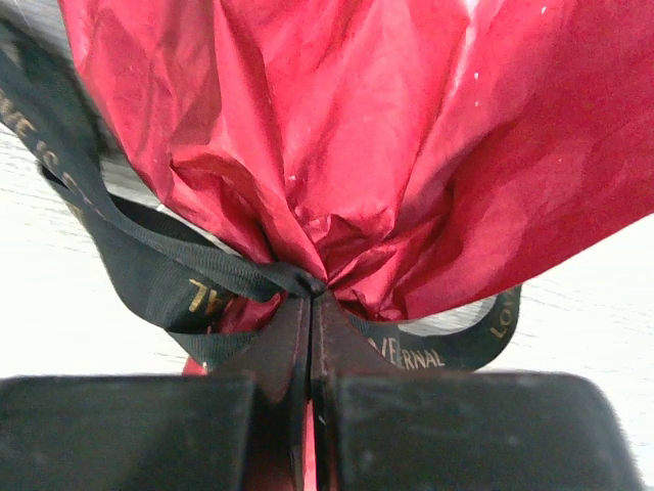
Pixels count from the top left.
1. Give me the difference in range between the dark red paper at (426, 153) and the spot at (286, 312), the first being farther. I need it in cm.
Approx. 6cm
2. How far from the camera would you say the black ribbon at (149, 270) is? I need it in cm.
Approx. 17cm
3. From the camera, how far is the spot at (353, 238)? I need it in cm.
Approx. 17cm
